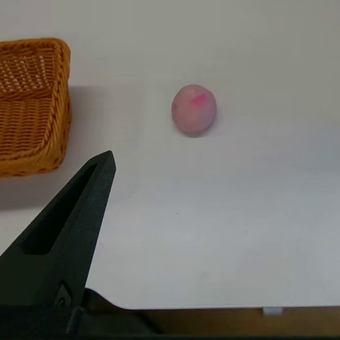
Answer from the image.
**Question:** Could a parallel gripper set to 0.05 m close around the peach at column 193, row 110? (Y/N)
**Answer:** N

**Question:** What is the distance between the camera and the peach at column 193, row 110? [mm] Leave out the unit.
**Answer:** 438

